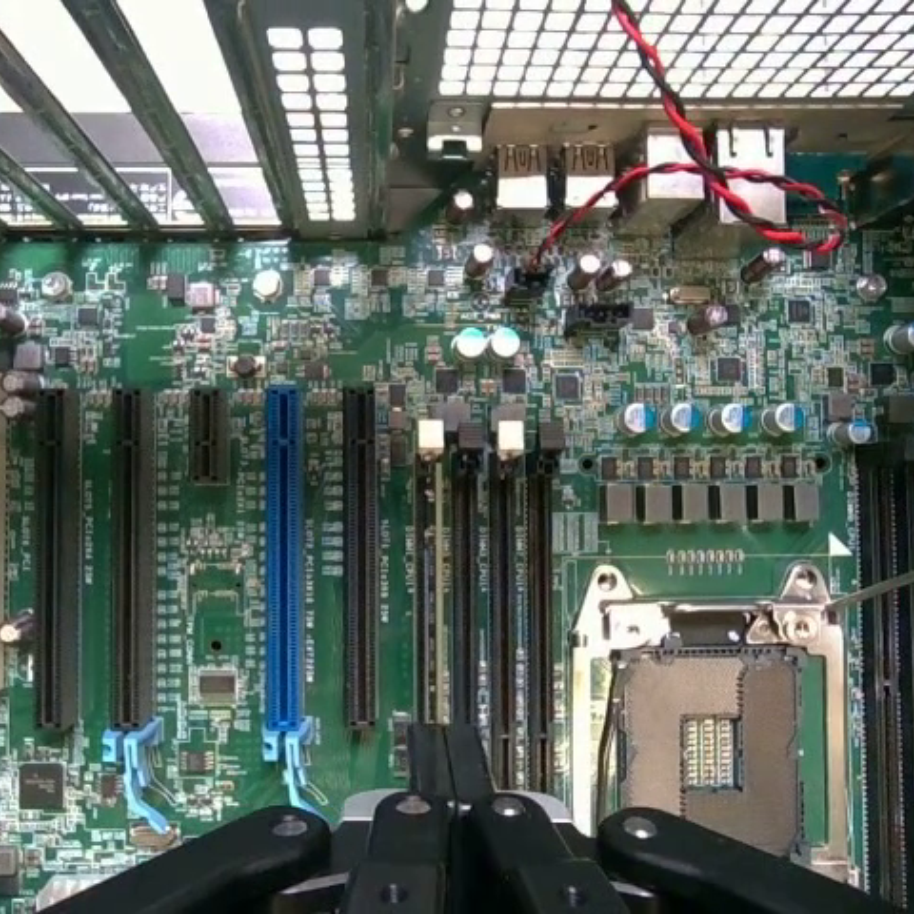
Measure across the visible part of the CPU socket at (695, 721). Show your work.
Physical span ≈ 7.7 cm
Edge pixels: (571, 723), (845, 720)
Span in the image = sqrt((845 - 571)^2 + (723 - 720)^2) = 274 px
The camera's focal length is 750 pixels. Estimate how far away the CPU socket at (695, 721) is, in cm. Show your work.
Depth = focal length * physical span / span in the image = 750 * 7.7 / 274 = 21.1 cm
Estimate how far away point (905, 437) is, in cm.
19.4
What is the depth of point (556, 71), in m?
0.163
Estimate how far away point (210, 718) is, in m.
0.204
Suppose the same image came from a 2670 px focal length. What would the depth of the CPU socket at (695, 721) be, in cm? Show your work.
Depth = focal length * physical span / span in the image = 2670 * 7.7 / 274 = 75.0 cm
